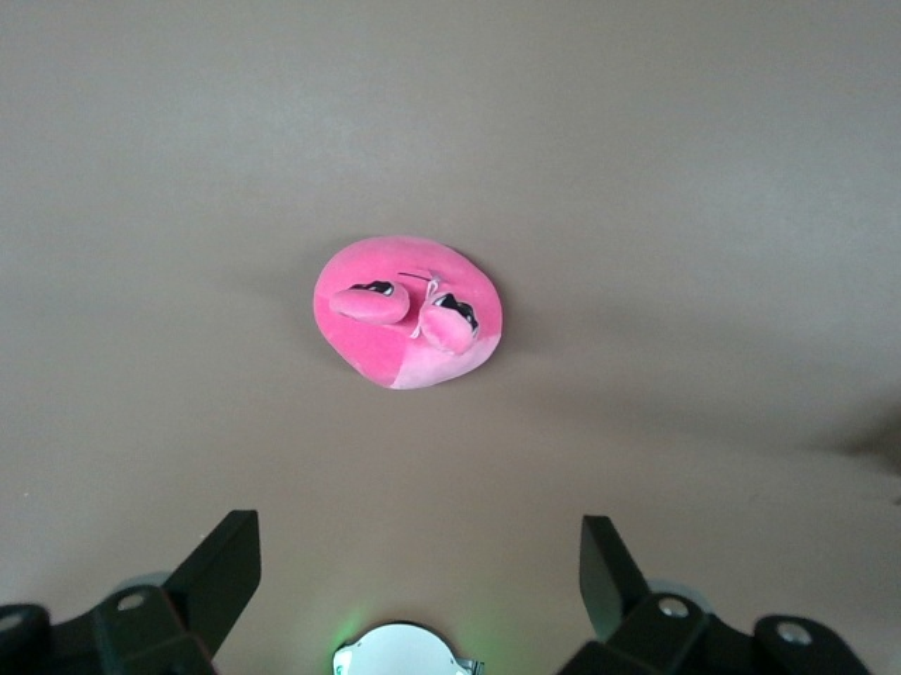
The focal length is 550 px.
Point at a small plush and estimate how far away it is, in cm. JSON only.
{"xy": [404, 308], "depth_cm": 43.1}
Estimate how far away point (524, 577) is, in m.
0.669
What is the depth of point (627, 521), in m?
0.643
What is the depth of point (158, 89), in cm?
57.0
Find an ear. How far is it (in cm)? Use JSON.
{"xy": [376, 303], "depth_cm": 41.9}
